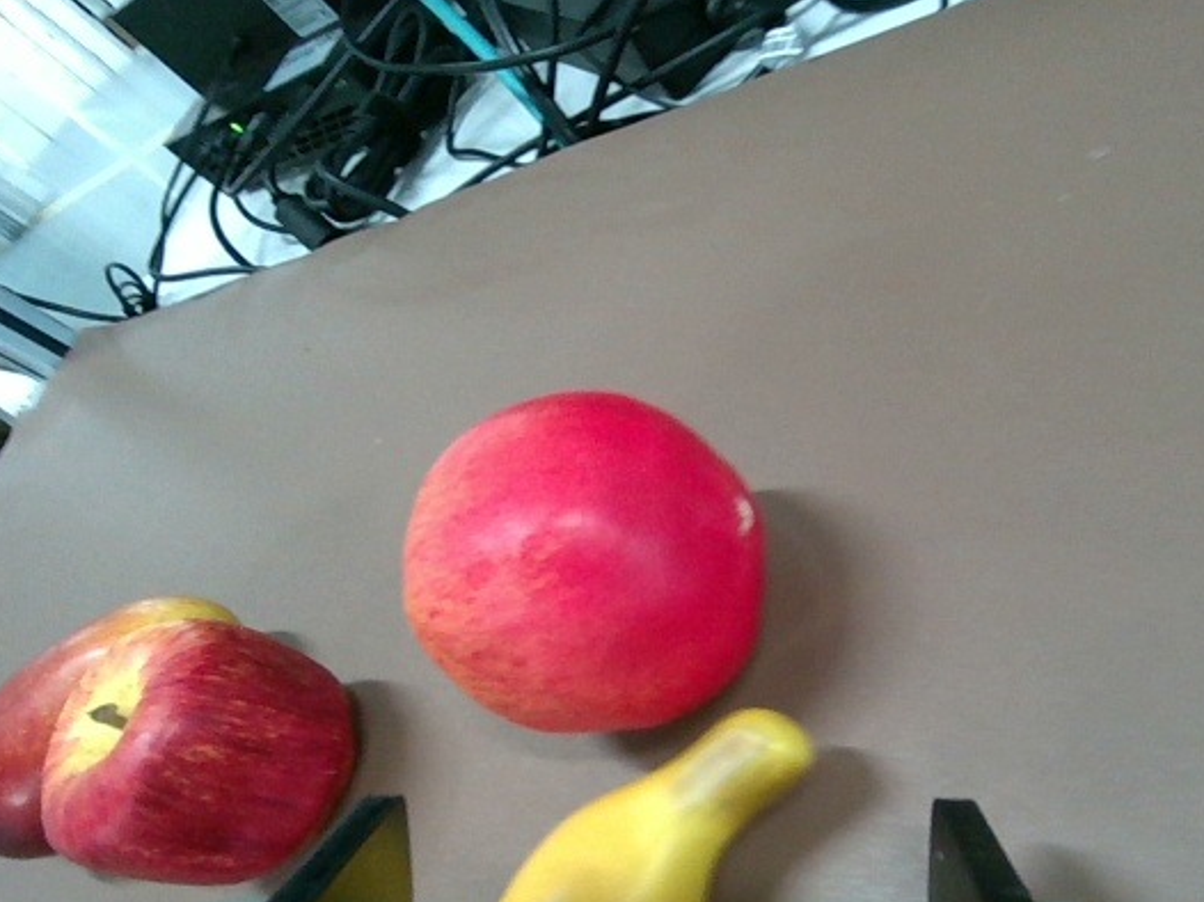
far object the small red-yellow apple located at (202, 752) vs the plain red round fruit located at (584, 546) = the small red-yellow apple
breadth of the plain red round fruit located at (584, 546) = 0.073 m
